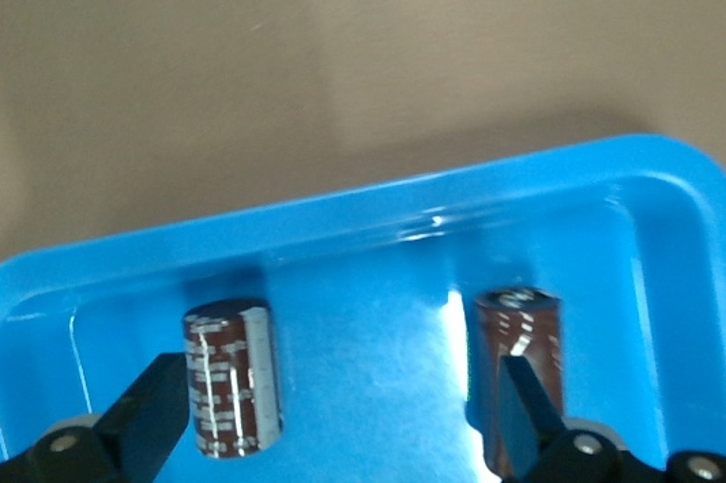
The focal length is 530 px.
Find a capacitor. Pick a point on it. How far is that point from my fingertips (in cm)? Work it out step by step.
Where the fingertips would meet: pixel (343, 384), depth ≈ 16.4 cm
Capacitor: pixel (230, 380), depth ≈ 16.6 cm
Ahead = object depth - fingertip depth = 16.6 - 16.4 = 0.2 cm
Right of the fingertips ≈ -3.6 cm
Down from the fingertips ≈ 0.0 cm
Distance = √(ahead² + right² + down²) = √(0.2² + (-3.6)² + 0.0²) = 3.6 cm
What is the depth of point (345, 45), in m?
0.19
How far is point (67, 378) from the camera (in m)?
0.19
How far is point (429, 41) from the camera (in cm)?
19.4
